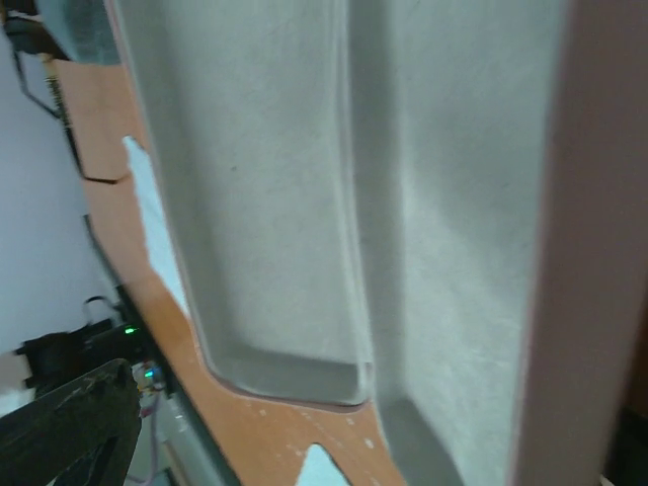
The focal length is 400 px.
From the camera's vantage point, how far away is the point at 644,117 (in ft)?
0.20

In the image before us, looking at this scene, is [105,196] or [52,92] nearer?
[105,196]

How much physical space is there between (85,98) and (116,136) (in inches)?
3.80

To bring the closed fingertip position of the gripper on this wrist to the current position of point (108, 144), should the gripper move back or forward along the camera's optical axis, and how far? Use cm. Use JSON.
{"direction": "forward", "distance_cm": 28.7}

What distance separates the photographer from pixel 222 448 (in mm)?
425

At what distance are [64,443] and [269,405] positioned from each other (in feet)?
0.65

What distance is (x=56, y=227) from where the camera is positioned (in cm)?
73.1

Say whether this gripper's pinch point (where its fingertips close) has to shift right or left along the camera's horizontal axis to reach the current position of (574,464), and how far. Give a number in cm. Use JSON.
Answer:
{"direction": "right", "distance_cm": 4.9}

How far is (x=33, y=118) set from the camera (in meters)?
0.62

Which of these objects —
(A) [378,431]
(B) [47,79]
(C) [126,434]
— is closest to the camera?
(C) [126,434]

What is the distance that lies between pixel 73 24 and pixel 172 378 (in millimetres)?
441

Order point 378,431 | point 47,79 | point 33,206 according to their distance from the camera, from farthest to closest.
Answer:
point 33,206, point 47,79, point 378,431

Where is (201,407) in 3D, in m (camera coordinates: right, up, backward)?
(-0.136, -0.187, -0.442)

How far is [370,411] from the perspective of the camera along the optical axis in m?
0.16

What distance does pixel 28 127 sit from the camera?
2.038 feet

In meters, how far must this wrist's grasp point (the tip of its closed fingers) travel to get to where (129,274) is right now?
0.53

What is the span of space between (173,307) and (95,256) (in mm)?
491

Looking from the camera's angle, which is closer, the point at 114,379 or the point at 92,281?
the point at 114,379

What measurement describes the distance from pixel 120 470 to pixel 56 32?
0.854 ft

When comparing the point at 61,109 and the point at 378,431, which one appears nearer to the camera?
the point at 378,431

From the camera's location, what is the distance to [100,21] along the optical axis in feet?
0.76

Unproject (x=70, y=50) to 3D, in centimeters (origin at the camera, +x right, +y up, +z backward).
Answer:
(-15.3, 11.6, -23.7)

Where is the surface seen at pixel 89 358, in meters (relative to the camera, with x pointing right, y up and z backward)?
(-0.317, -0.159, -0.531)

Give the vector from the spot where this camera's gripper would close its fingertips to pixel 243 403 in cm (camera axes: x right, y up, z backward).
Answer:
(-6.3, -9.2, -20.7)

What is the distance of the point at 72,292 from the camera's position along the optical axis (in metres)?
0.82

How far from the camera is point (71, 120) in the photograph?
515 millimetres

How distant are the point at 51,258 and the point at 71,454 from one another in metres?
0.83
